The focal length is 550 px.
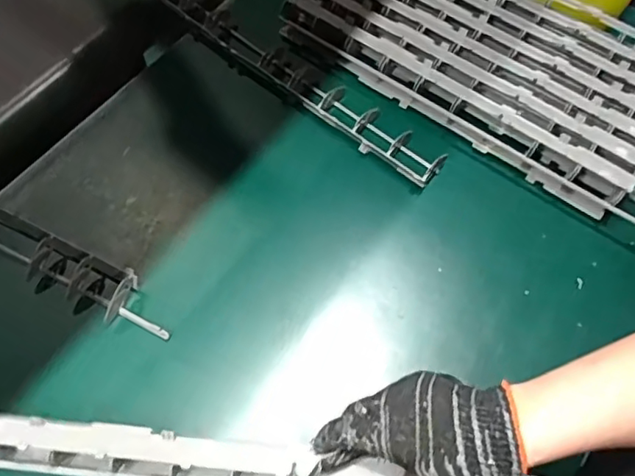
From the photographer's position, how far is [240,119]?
610 mm

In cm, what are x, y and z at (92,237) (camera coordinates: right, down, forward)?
(-22.8, -0.1, 55.0)

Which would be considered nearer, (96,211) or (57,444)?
(57,444)

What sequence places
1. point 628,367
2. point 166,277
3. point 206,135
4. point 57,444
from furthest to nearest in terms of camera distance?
point 206,135 → point 166,277 → point 57,444 → point 628,367

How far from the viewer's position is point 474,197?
0.590 meters

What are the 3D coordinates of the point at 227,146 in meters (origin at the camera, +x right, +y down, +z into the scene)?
(-0.097, -0.100, 0.590)

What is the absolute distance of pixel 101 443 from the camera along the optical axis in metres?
0.414

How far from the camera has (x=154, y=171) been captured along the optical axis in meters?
0.589

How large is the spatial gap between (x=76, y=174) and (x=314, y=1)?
33.6 cm

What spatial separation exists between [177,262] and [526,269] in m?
0.343

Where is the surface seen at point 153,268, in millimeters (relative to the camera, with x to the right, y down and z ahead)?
(-162, 30, 539)

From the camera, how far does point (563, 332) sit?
0.534 m

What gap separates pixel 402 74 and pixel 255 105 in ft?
0.565

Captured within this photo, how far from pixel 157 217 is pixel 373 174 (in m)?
0.232

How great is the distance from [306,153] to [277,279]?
14.4 cm

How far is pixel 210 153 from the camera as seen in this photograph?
59.0 cm

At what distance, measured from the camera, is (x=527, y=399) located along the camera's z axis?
388mm

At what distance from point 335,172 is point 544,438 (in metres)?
0.314

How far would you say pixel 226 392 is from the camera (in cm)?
49.1

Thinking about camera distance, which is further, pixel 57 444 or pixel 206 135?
pixel 206 135

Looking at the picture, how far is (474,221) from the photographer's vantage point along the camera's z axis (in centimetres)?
57.6

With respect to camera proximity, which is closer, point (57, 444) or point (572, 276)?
point (57, 444)

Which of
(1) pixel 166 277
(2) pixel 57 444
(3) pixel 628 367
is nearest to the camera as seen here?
(3) pixel 628 367
